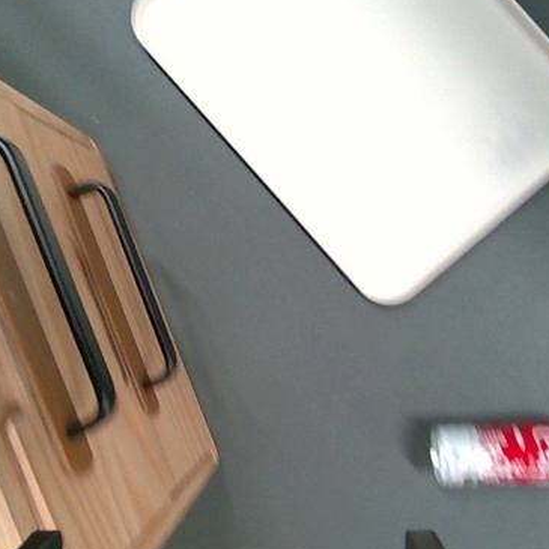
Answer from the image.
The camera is 0.565 metres above the table.
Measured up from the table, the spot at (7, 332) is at 0.298 metres.
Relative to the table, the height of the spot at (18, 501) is 0.335 metres.
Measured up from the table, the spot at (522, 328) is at 0.000 metres.
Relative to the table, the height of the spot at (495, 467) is 0.049 metres.
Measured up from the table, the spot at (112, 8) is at 0.000 metres.
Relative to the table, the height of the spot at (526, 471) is 0.048 metres.
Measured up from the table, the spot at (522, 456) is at 0.047 metres.
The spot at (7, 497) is 0.341 metres above the table.
